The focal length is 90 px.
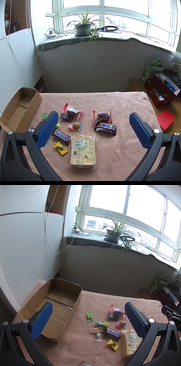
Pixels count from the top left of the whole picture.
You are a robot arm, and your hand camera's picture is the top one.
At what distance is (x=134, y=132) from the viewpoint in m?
0.264

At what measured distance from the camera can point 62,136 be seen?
256 millimetres

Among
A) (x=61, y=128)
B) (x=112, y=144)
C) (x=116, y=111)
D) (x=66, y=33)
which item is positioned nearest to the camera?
(x=112, y=144)

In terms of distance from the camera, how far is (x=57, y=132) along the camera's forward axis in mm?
265

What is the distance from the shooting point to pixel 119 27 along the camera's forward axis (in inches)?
42.10

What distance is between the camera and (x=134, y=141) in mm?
238

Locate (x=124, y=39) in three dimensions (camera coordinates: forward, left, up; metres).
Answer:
(0.581, -0.281, 0.420)

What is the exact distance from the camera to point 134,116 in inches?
3.67

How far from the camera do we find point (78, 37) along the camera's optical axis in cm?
61.3

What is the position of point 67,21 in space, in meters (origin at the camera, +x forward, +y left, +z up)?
(1.016, 0.377, 1.119)

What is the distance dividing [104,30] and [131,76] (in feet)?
2.313

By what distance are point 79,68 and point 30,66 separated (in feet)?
1.528

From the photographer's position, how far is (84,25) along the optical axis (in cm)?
55.6

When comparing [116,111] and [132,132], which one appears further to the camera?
[116,111]

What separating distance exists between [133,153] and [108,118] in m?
0.168

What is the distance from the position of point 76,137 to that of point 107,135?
111 mm

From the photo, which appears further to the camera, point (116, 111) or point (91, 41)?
point (91, 41)
